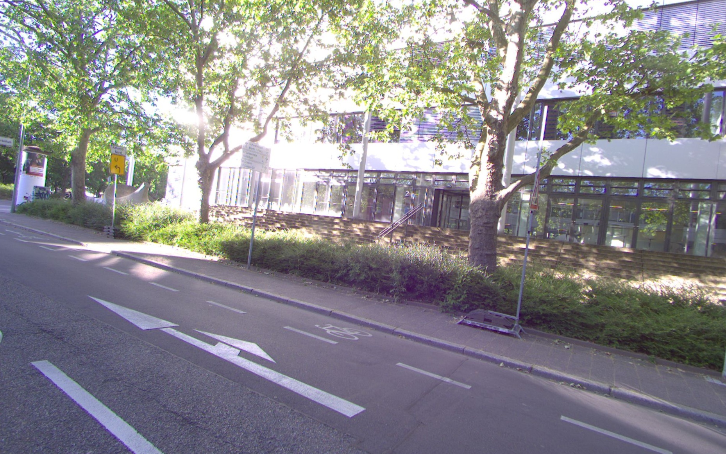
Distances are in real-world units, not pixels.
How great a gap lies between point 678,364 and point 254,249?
10341mm

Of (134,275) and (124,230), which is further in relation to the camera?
(124,230)

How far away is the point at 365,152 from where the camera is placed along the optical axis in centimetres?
2057

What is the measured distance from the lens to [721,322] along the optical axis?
6457mm

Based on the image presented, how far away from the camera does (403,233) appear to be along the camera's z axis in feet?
59.0

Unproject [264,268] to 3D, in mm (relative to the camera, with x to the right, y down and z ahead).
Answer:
(-2916, 1167, 11373)

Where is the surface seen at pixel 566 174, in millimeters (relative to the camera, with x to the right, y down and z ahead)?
(9930, -2427, 18814)

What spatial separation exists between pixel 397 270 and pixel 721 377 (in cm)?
582

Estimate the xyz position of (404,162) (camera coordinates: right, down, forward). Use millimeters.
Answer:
(2506, -3798, 23526)

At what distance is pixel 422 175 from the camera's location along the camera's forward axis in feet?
87.6

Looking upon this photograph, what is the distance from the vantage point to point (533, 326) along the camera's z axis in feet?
24.8

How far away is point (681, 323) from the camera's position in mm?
6730

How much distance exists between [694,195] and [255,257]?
22.5 m

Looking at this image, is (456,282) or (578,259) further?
(578,259)

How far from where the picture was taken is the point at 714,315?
6.98 metres

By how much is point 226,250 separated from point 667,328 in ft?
36.7

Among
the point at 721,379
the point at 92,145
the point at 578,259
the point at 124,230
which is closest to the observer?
the point at 721,379

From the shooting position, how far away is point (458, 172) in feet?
71.1

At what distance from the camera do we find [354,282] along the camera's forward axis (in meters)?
9.94

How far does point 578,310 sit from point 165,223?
14.2m

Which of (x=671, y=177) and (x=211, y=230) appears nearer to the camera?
(x=211, y=230)

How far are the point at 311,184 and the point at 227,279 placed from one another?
63.8ft

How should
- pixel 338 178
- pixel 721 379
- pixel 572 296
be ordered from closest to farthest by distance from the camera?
1. pixel 721 379
2. pixel 572 296
3. pixel 338 178
